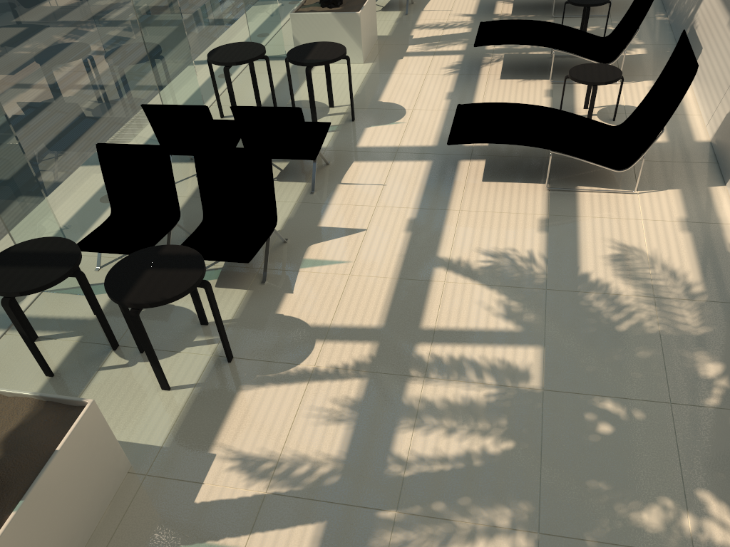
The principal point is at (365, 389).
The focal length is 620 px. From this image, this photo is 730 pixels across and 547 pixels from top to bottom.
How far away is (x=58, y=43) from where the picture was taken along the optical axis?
5378 millimetres

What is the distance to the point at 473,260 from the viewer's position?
5.38 m

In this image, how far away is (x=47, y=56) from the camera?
5.27m

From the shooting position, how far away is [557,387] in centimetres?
429

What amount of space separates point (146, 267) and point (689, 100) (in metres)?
6.58

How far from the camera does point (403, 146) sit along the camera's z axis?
22.8 ft

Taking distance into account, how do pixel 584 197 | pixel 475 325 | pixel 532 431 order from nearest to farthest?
pixel 532 431, pixel 475 325, pixel 584 197

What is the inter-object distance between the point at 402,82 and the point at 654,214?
13.5 ft

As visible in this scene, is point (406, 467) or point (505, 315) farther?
point (505, 315)

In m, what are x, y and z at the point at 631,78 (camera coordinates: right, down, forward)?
(3.35, -3.89, 7.79)

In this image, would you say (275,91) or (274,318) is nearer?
(274,318)

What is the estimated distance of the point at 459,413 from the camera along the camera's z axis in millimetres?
4191

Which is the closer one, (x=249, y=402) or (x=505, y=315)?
(x=249, y=402)

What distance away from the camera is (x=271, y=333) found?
4.90 meters

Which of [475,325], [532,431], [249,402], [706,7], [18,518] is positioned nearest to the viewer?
[18,518]

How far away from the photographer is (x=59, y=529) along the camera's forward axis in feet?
11.3

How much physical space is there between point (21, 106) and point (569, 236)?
4732 millimetres

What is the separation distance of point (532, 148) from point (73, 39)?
4583mm

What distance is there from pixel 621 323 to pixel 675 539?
1841mm

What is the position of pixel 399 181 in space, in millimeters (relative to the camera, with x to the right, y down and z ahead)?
(357, -2148, 6418)

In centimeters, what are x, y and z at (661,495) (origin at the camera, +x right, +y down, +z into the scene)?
(174, 62, 365)

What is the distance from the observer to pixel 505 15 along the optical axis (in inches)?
387

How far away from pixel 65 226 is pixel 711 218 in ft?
19.2
